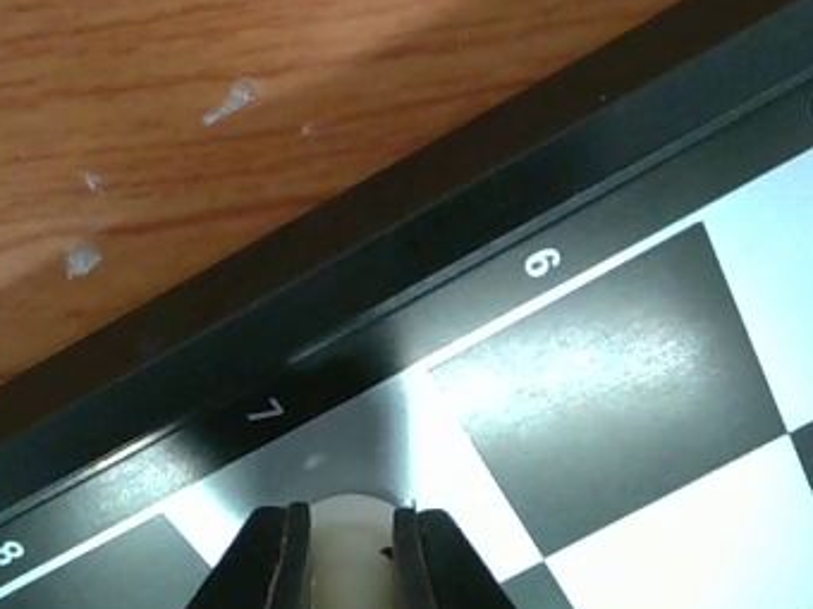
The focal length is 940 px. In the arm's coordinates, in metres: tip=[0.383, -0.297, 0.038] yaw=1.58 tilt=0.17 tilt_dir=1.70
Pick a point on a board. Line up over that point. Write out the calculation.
Board: at (735, 330)
Spot straight below the gripper: (354, 564)
Error right in the image ≈ 0.042 m
Error up in the image ≈ 0.020 m
Image right, in the arm's axes = (cos(yaw), sin(yaw)) = (cos(1.58), sin(1.58)) = (-0.009, 1.000)
Image up, in the arm's axes = (-sin(yaw), cos(yaw)) = (-1.000, -0.009)
Move = error right × image right + error up × image up = 0.042 × (-0.009, 1.000) + 0.020 × (-1.000, -0.009) = (-0.020, 0.042) m
Target = tip + move = (0.383, -0.297) + (-0.020, 0.042) = (0.363, -0.255) m
Length of the move = √((-0.020)² + 0.042²) = 0.047 m
Lined up to begin with (within 0.02 m)? 0.047 ≥ 0.02, so no
